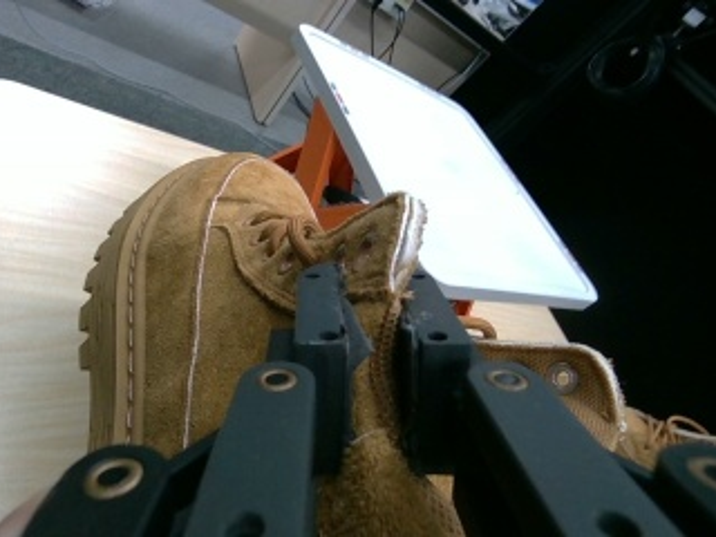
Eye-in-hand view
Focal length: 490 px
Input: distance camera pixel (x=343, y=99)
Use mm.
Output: 346
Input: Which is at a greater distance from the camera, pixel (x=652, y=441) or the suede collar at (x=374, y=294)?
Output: pixel (x=652, y=441)
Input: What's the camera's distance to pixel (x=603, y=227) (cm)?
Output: 135.2
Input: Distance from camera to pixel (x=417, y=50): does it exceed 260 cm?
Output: no
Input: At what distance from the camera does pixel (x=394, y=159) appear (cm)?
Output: 34.1
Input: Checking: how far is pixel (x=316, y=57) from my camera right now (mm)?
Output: 367
